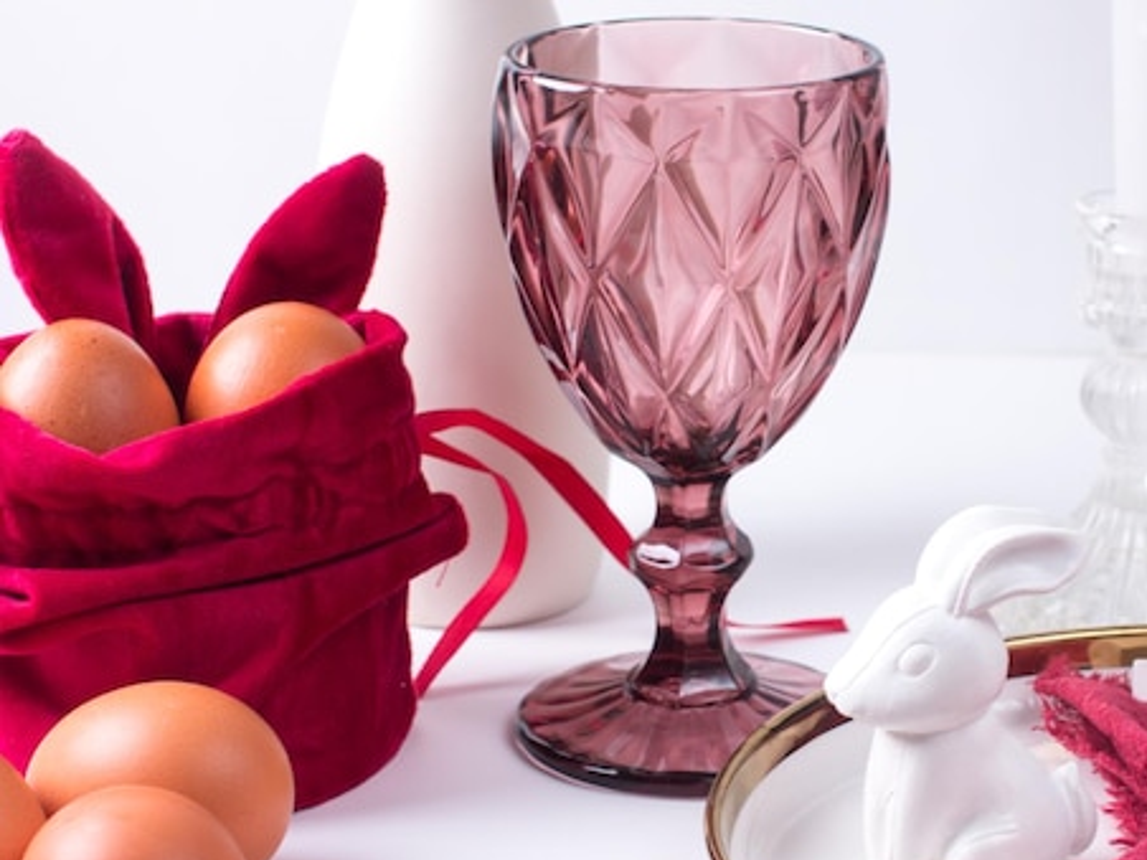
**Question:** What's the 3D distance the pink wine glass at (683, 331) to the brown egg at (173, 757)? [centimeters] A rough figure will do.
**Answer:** 15 centimeters

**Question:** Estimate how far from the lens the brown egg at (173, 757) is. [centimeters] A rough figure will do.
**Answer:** 76 centimeters

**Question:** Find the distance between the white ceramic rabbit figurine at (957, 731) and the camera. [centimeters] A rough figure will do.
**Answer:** 76 centimeters

